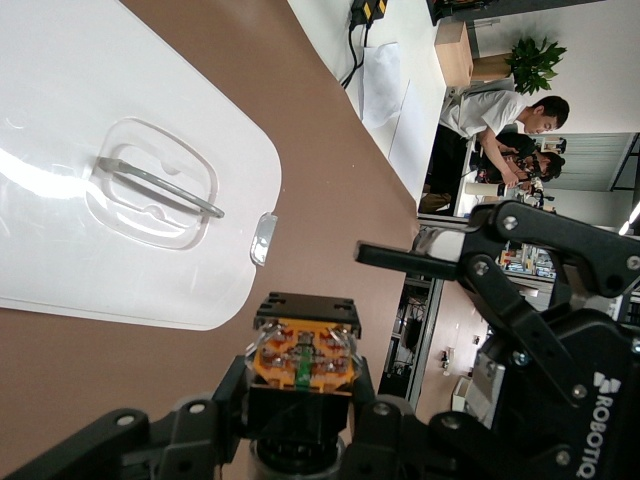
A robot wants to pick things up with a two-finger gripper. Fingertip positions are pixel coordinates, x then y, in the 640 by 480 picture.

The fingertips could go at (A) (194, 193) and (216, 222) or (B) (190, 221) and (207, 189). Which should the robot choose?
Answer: B

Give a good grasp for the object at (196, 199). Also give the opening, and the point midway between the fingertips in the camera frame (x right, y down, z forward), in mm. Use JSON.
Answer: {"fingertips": [[191, 217], [205, 191]], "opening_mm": 29, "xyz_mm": [-119, -38, 370]}

